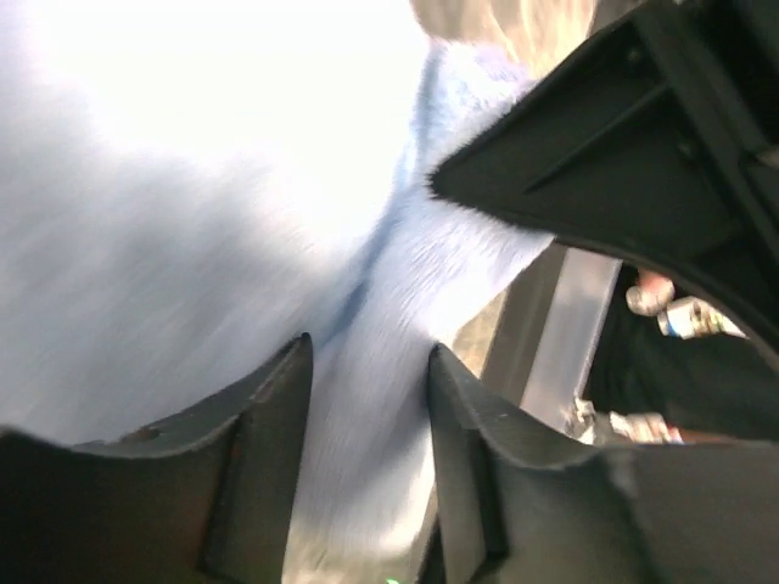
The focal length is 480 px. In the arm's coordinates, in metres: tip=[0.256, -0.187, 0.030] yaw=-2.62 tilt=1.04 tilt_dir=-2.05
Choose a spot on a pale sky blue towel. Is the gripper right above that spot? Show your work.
Pale sky blue towel: pixel (217, 164)
Going straight down, the gripper lands at: (358, 347)
Gap right in the picture ≈ -0.032 m
Gap up in the picture ≈ 0.059 m
Picture right, in the arm's axes = (cos(yaw), sin(yaw)) = (cos(-2.62), sin(-2.62)) = (-0.867, -0.498)
Picture up, in the arm's axes = (-sin(yaw), cos(yaw)) = (0.498, -0.867)
Move = gap right × picture right + gap up × picture up = -0.032 × (-0.867, -0.498) + 0.059 × (0.498, -0.867) = (0.057, -0.035) m
Target = tip + move = (0.256, -0.187) + (0.057, -0.035) = (0.313, -0.222) m
Distance to move = √(0.057² + (-0.035)²) = 0.067 m
Lined up (within 0.02 m)? 0.067 ≥ 0.02, so no
